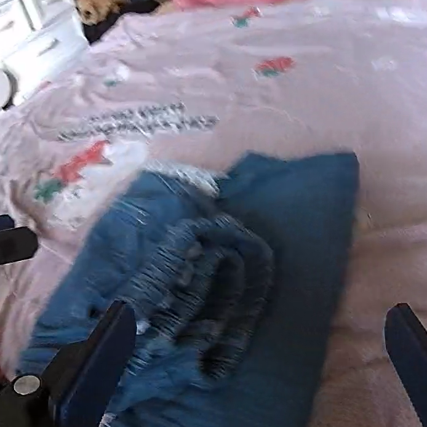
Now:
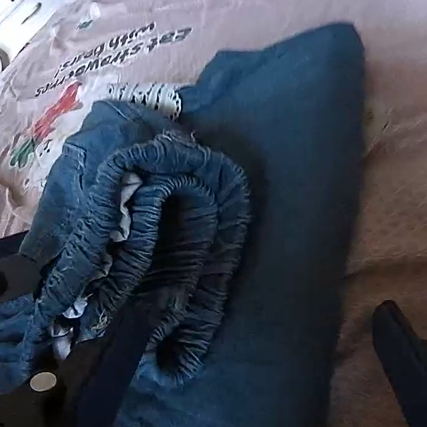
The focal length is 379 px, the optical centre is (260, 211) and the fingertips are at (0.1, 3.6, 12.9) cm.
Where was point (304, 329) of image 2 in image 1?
[302, 359]
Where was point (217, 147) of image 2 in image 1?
[257, 232]
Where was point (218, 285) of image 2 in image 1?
[247, 323]
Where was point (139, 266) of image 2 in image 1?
[195, 304]
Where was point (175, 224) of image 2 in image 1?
[222, 279]
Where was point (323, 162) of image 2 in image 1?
[324, 252]
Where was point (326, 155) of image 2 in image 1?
[326, 247]
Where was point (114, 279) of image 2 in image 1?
[173, 310]
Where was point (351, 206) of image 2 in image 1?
[339, 282]
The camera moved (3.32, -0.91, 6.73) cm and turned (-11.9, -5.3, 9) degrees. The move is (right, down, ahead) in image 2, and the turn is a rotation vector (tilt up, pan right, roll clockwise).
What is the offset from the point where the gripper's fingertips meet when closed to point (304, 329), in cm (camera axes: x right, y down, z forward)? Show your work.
In image 1: (302, 359)
Lens distortion: too large to triangulate
Depth by eye ≈ 12.3 cm
Right of the camera ≈ 1.5 cm
Down from the camera ≈ 4.0 cm
Offset = (right, down, depth) − fingertips = (1.5, 4.0, 12.3) − (0.1, 3.6, 12.9) = (1.4, 0.4, -0.6) cm
Between the fingers? yes
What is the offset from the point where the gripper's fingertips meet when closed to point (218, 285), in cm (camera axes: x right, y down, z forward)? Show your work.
In image 1: (247, 323)
Lens distortion: small
Corrected for the turn = (247, 323) rotated by (11.9, 5.3, -9) degrees = (293, 240)
Parallax in x = 293 − 218 = 75 px
Pixels from centre = 293 − 260 = 33 px
Depth = (focal length × move right − pixels from centre × move ahead) ÷ parallax = (379 × 3.32 − 33 × 6.73) ÷ 75 = (1258.28 − 222.09) ÷ 75 = 1036.19 ÷ 75 = 13.8 cm
Right of the camera = (x − centre x) × depth ÷ focal length = (218 − 260) × 13.8 ÷ 379 = -1.5 cm
Down from the camera = (y − centre y) × depth ÷ focal length = (285 − 211) × 13.8 ÷ 379 = 2.7 cm
Offset = (right, down, depth) − fingertips = (-1.5, 2.7, 13.8) − (0.1, 3.6, 12.9) = (-1.6, -0.9, 0.9) cm
Between the fingers? maybe
